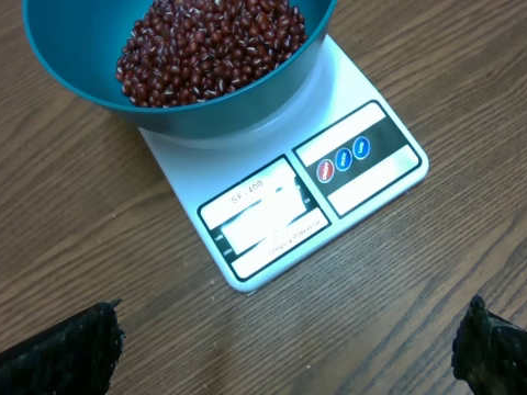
If I wanted my jaws lined up with the bowl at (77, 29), how far would I slide sideways? Report lengths in m. Number only. Count right as positive.

-0.130

How far must the jaws travel forward to reach the level of the white scale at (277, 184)? Report lengths in m. Number only.

0.141

Say whether the white scale is left of the gripper. (Y/N)

Y

Check the wrist cam and decide if the hand goes up or down to aim at the bowl.

up

Ignoring left-right and up-down, how far ahead of the fingers along the gripper's pointing direction is the bowl? Report lengths in m. Number only.

0.163

